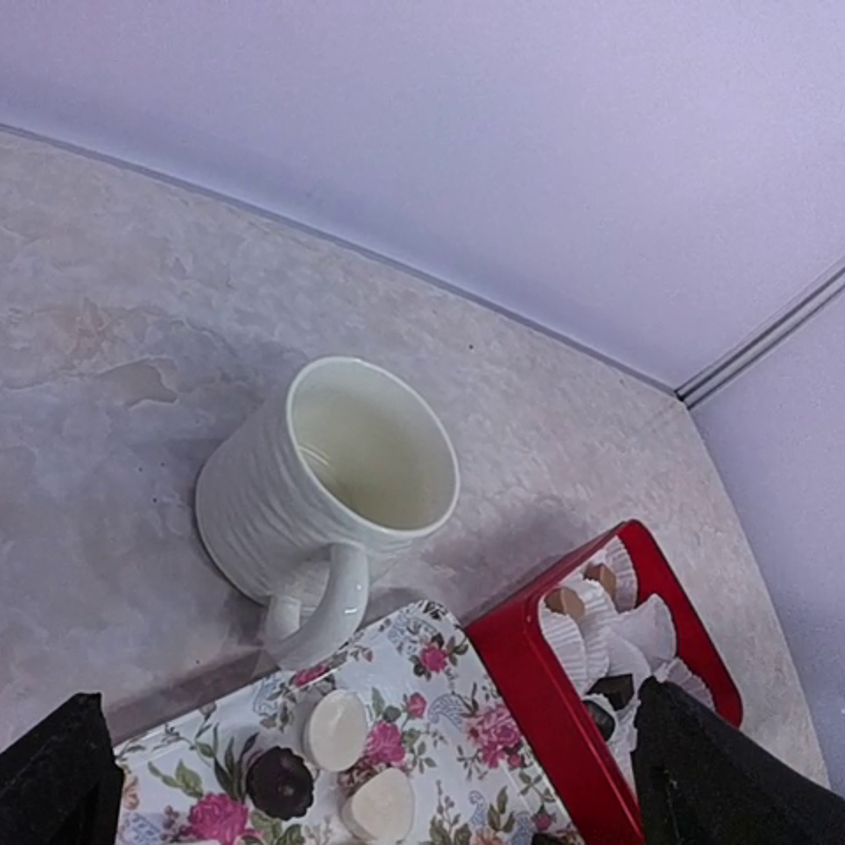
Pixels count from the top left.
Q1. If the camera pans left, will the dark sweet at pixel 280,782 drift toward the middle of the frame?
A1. Yes

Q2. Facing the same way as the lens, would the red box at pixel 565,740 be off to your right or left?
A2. Right

